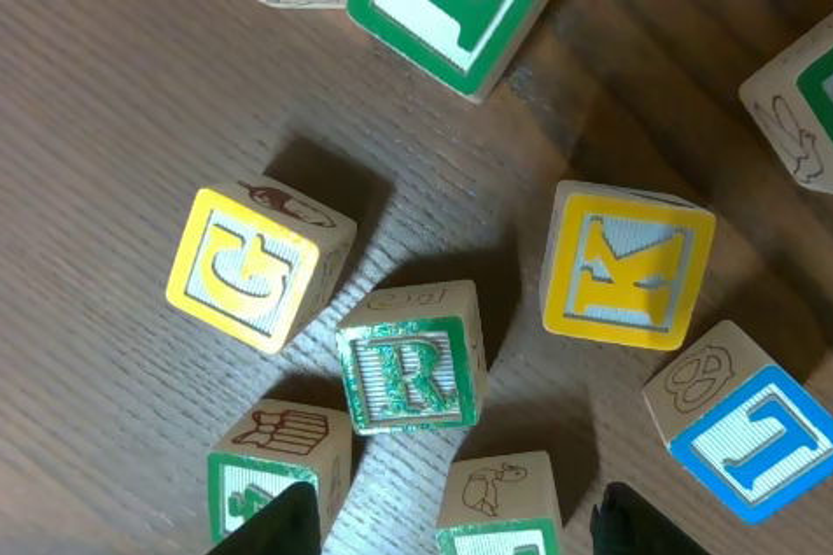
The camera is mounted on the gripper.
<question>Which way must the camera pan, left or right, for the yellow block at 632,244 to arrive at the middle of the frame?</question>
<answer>Right</answer>
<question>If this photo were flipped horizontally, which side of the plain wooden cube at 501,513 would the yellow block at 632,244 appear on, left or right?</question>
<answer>Left</answer>
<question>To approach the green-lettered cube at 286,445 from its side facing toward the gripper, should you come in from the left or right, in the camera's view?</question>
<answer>Right</answer>
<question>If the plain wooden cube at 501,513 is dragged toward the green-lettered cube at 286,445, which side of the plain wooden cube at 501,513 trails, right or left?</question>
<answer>Right</answer>
